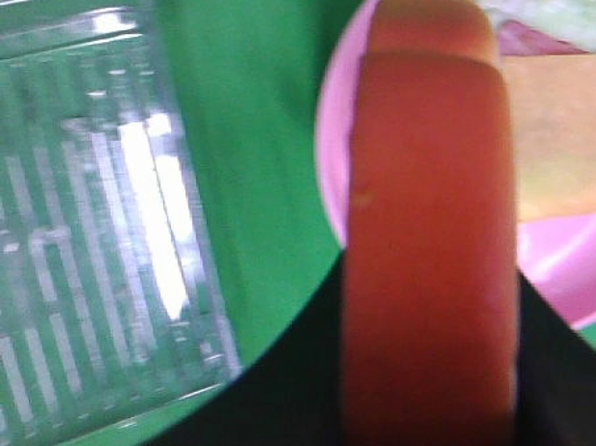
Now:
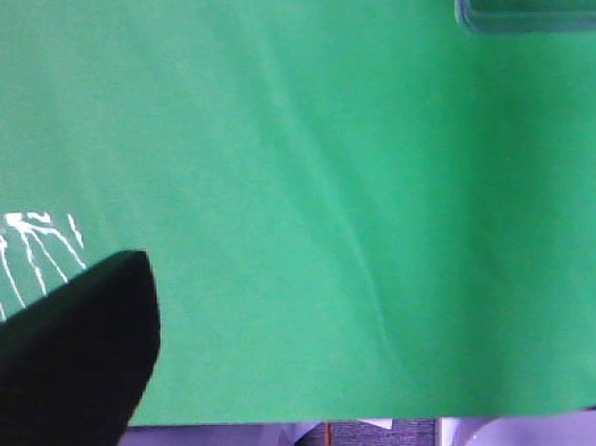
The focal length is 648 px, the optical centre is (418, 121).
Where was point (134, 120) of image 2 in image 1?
out of view
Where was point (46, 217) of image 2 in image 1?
out of view
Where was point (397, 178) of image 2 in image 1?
out of view
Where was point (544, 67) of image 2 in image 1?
out of view
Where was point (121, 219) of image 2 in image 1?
out of view
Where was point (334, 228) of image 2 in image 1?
out of view
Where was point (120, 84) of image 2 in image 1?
out of view
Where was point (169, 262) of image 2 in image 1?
out of view
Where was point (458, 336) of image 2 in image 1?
out of view
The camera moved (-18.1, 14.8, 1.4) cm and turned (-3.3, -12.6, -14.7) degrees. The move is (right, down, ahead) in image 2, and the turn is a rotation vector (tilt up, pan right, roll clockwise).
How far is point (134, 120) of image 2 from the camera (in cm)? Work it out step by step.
In image 1: out of view, so can't triangulate
Depth ≈ 32.4 cm
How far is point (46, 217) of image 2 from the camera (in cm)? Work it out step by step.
In image 1: out of view, so can't triangulate
Depth ≈ 33.1 cm
